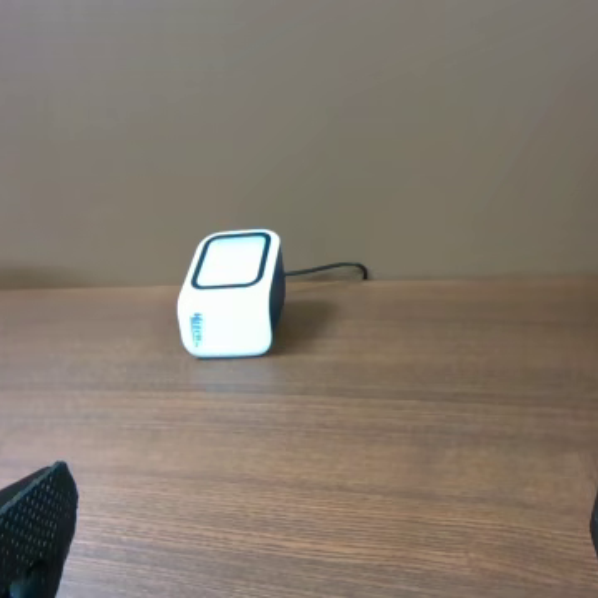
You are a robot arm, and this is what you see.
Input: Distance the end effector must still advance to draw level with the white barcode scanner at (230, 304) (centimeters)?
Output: Roughly 37.6 centimeters ahead of the tips.
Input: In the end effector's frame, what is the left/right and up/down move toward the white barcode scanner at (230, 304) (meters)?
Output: The in-plane displacement from the gripper axis to the white barcode scanner at (230, 304) amounts to 0.098 meters to the left and 0.141 meters down.
